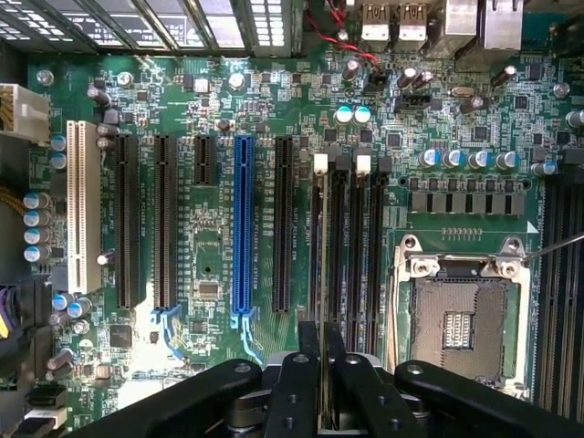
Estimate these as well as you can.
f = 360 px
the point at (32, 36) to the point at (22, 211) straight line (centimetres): 8.7
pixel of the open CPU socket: (456, 315)
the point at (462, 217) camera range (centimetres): 19.0
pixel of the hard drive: No hard drive in this image.
